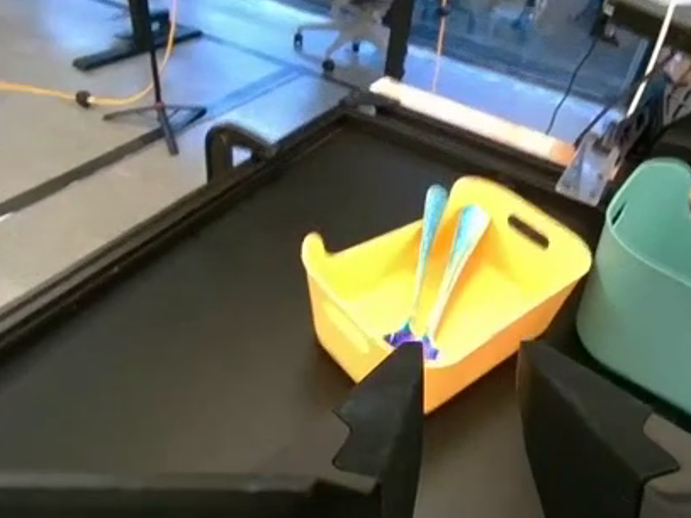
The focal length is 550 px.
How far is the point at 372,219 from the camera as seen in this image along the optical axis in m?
0.54

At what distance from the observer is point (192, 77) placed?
2.66 metres

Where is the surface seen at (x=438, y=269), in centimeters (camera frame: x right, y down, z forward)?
(8.0, 0.9, 46.0)

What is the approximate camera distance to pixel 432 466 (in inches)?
13.36

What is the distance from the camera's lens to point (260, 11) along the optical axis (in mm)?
3425

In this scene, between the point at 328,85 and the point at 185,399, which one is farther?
the point at 328,85

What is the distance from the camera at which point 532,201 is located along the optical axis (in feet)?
1.95

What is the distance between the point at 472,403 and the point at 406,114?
429 millimetres

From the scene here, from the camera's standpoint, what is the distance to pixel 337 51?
3053mm

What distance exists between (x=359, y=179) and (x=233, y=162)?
135mm

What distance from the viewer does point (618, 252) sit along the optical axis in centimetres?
36.2

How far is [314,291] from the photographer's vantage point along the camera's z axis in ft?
1.21

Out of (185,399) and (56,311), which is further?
(56,311)

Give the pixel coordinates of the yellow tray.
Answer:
(362,303)

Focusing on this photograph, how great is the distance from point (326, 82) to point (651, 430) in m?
2.84

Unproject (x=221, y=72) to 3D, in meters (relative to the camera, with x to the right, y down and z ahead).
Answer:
(-0.584, -0.897, 2.743)

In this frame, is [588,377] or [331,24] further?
[331,24]

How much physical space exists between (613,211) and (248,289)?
0.29 metres
